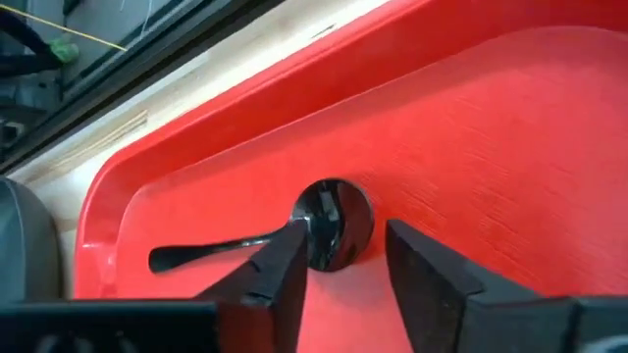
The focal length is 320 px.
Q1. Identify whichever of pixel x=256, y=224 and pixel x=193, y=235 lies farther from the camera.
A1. pixel x=193, y=235

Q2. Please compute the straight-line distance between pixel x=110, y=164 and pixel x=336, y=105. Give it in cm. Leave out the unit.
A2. 18.1

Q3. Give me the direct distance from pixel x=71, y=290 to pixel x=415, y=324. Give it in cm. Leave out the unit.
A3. 32.8

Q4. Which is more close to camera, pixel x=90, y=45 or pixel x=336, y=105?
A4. pixel x=336, y=105

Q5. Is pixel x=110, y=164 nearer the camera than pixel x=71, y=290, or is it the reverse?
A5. pixel x=110, y=164

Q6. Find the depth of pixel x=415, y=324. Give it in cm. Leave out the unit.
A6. 8.1

